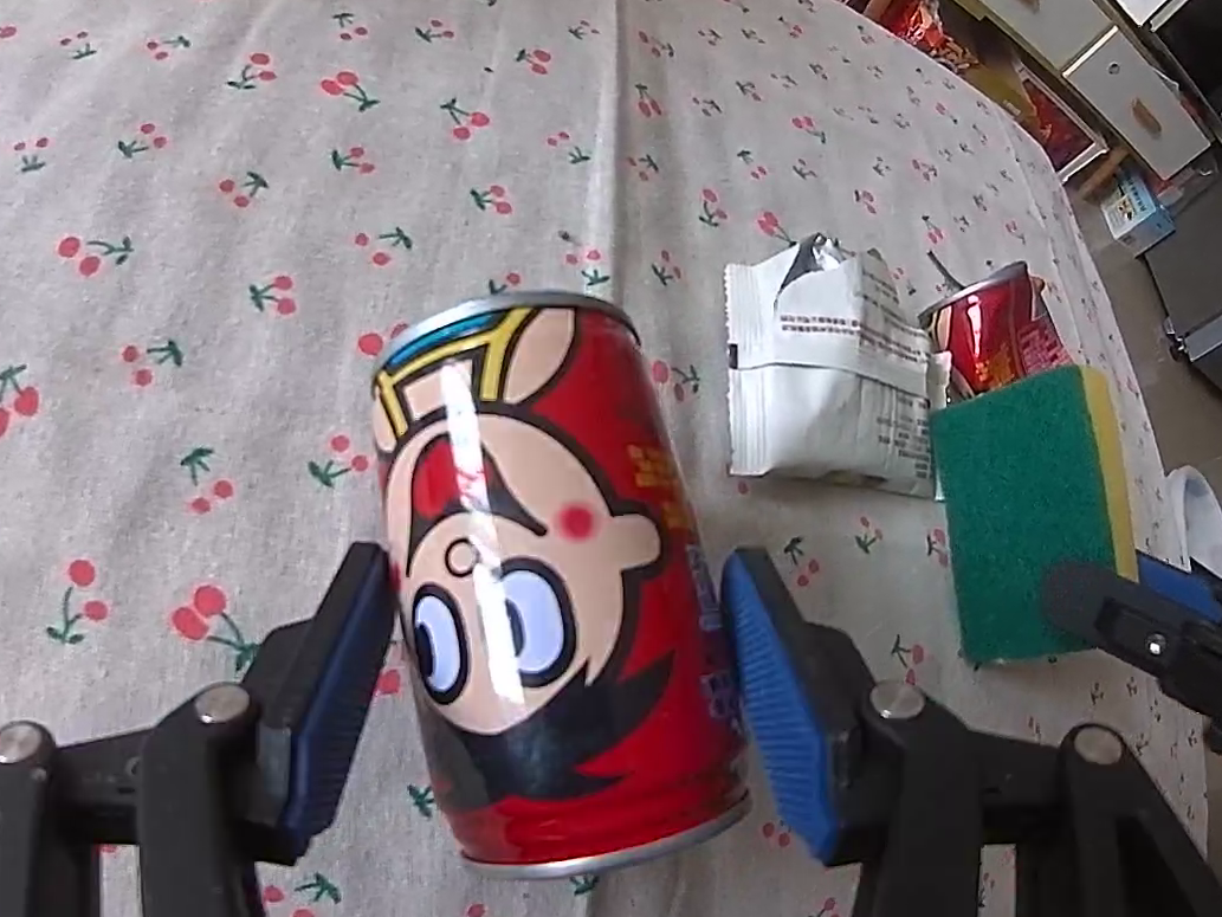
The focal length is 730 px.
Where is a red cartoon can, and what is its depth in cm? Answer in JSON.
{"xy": [550, 569], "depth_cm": 9.6}
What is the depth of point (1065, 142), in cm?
126.7
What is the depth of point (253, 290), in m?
0.161
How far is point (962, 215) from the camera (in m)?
0.326
